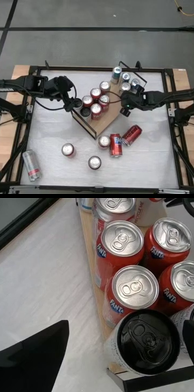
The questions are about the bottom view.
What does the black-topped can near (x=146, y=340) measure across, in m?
0.054 meters
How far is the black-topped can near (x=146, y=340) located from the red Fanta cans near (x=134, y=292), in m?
0.064 meters
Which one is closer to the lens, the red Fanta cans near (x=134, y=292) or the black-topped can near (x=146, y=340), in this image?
the black-topped can
